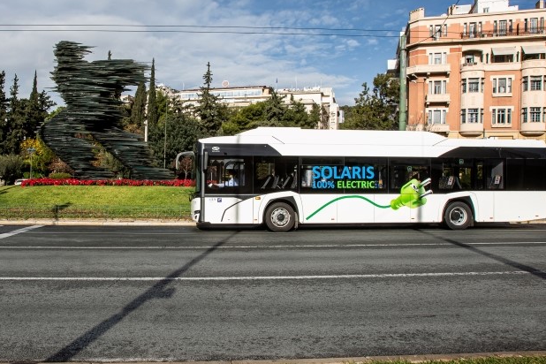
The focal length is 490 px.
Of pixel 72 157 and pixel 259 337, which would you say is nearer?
pixel 259 337

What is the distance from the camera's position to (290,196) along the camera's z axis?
1637 centimetres

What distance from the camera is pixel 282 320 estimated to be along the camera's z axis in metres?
6.66

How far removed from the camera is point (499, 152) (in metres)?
18.0

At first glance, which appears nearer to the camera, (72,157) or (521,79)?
(72,157)

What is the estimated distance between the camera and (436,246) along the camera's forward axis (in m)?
13.6

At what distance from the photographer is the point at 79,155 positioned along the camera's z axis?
2810 centimetres

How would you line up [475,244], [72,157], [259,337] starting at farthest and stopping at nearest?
[72,157] → [475,244] → [259,337]

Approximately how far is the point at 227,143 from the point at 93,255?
244 inches

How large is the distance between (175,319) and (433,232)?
40.2ft

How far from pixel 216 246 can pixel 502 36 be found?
45.1m

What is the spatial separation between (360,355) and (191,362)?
1.86 metres

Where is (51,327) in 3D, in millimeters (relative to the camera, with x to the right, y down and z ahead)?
(-2787, 1822, 6006)

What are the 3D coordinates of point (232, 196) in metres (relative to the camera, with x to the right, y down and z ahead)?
(-1.34, 0.46, 15.83)

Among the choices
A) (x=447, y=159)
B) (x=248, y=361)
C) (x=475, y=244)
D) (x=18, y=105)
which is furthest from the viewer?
(x=18, y=105)

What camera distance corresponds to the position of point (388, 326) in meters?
6.58

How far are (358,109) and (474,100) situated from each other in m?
12.0

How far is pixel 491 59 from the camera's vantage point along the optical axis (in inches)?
1926

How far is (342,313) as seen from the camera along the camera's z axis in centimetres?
709

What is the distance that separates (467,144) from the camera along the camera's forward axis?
1771cm

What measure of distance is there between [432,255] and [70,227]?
12362mm

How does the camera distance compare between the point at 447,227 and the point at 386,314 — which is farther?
the point at 447,227

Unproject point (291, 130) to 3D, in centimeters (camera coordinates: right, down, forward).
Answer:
(57, -177, 1657)
